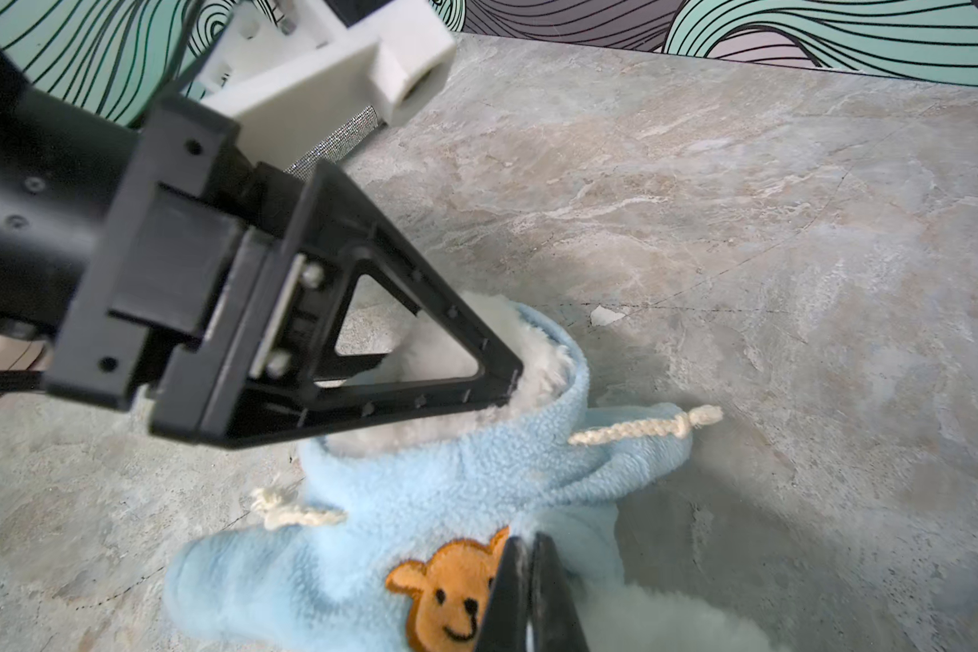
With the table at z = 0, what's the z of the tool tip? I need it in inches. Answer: 3.7 in.
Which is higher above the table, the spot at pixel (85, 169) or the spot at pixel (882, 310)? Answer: The spot at pixel (85, 169).
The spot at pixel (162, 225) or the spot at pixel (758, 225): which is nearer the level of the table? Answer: The spot at pixel (758, 225).
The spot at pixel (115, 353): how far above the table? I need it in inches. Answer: 5.9 in.
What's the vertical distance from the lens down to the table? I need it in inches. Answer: 7.8 in.
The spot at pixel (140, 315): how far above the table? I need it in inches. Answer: 6.0 in.
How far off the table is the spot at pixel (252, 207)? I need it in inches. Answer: 6.0 in.
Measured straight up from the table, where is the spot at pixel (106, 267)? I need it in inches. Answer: 6.3 in.
